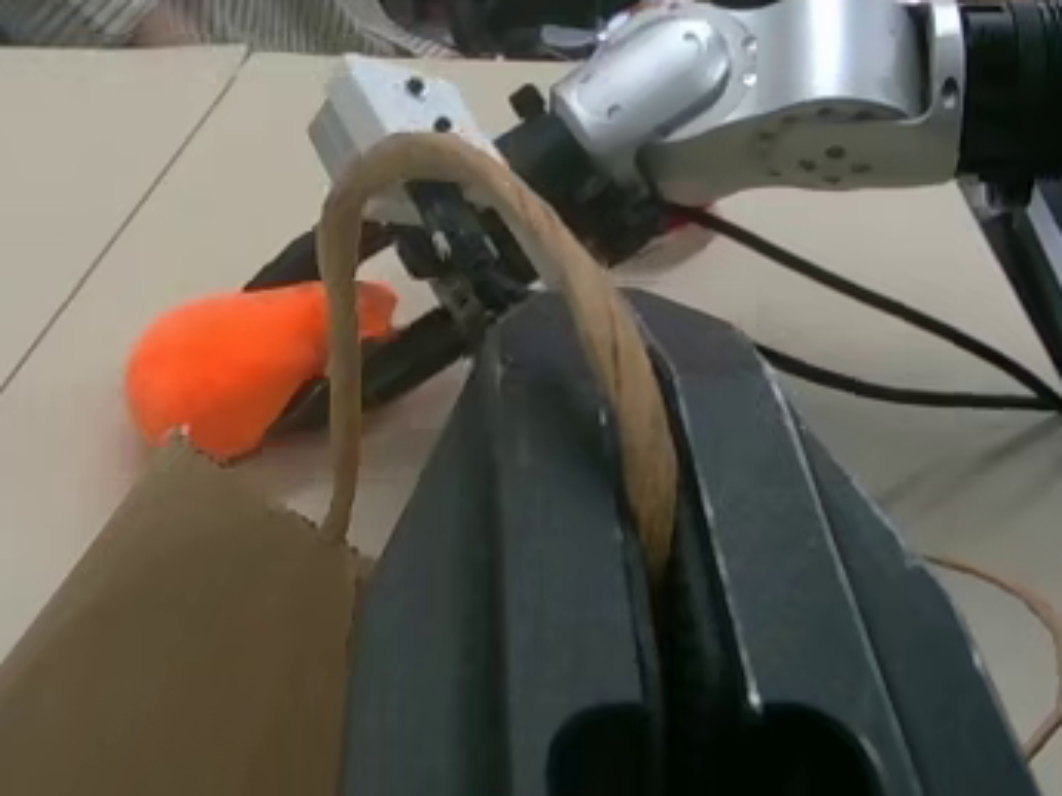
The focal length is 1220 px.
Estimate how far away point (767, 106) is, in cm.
38.0
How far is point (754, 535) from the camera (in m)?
0.064
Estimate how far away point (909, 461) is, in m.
0.426
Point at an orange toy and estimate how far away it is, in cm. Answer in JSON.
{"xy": [223, 362], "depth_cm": 42.2}
